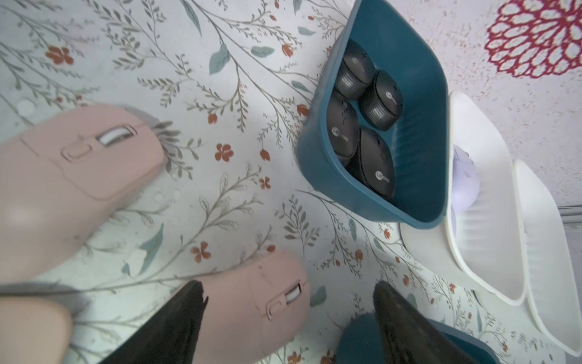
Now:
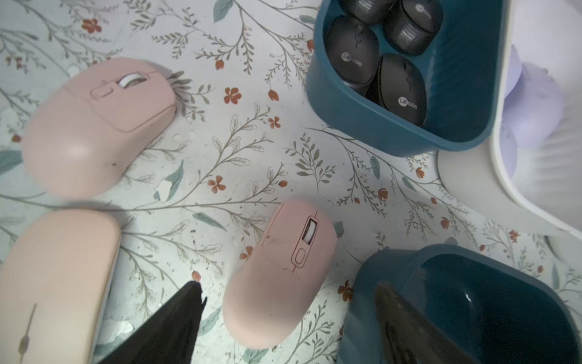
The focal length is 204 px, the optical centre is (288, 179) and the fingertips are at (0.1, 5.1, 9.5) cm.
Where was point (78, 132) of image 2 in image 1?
[35, 200]
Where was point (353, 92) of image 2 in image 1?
[340, 164]
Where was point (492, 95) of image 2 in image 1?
[445, 182]
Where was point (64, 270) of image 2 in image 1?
out of view
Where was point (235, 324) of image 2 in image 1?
out of view
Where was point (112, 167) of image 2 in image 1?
[73, 240]
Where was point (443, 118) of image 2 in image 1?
[406, 191]
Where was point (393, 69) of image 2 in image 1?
[370, 143]
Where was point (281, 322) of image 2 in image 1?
out of view
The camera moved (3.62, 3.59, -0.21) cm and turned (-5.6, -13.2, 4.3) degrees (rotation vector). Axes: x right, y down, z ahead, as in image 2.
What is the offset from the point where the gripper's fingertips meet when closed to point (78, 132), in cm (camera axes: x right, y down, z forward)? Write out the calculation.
Match in image 1: (35, 200)
Lens distortion: small
With the camera's turn undone = (35, 200) rotated by (5.6, 13.2, -4.3) degrees = (131, 191)
Shift in y = 191 - 132 = 59 px
Pixels from centre = 191 - 179 = 12 px
Depth = (focal length · move down - pixels from centre · move ahead) / shift = (204 · 3.59 - 12 · (-0.21)) / 59 = (732.36 - (-2.52)) / 59 = 734.88 / 59 = 12.5 cm
Right of the camera ≈ -12.9 cm
Down from the camera ≈ -2.7 cm
From the fingertips = (right, down, depth) - fingertips = (-12.9, -2.7, 12.5) - (0.1, 5.1, 9.5) = (-13.0, -7.8, 3.0) cm
Is that point where the fingertips would close? no
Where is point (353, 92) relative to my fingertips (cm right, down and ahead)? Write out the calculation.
Match in image 1: (340, 164)
Lens distortion: small, but non-square pixels can throw off triangulation
Estimated depth ≈ 15.1 cm
Right of the camera ≈ 4.8 cm
Down from the camera ≈ -6.0 cm
From the fingertips = (right, down, depth) - fingertips = (4.8, -6.0, 15.1) - (0.1, 5.1, 9.5) = (4.7, -11.1, 5.6) cm
Is that point where the fingertips would close? no
